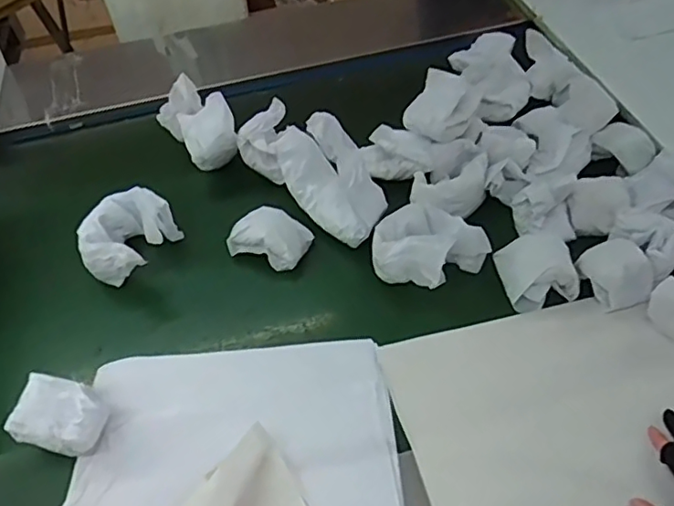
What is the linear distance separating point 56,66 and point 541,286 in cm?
102.1

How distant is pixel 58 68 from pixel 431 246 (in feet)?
2.909

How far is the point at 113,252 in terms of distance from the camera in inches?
30.73

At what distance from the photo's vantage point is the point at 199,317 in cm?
80.4

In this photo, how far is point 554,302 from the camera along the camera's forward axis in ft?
2.524

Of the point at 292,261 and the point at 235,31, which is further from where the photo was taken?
the point at 235,31

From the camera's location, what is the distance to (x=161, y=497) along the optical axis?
60.1 centimetres

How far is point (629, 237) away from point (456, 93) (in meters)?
0.305

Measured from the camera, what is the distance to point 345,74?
1.113 meters

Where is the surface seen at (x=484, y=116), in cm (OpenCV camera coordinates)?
(25.3, -23.4, 101.1)

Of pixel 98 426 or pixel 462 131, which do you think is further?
pixel 462 131

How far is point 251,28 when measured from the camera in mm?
2133

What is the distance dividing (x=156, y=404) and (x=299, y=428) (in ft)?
0.582

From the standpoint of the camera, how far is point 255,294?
81.5 cm

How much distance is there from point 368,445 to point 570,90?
689mm

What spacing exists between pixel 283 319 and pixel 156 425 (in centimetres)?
20.7

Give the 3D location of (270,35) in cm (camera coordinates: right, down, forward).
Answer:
(-23.8, -78.2, 211.5)

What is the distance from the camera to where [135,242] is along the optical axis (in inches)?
34.62

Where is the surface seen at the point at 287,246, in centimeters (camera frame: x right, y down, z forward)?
(-6.9, -0.9, 81.4)

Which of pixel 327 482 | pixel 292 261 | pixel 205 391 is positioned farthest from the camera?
pixel 292 261

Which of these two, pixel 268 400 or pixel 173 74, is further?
pixel 173 74

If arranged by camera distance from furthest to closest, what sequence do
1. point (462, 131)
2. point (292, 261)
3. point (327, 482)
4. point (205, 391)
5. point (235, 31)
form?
point (235, 31) → point (462, 131) → point (292, 261) → point (205, 391) → point (327, 482)

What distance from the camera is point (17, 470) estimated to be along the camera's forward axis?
0.667 m
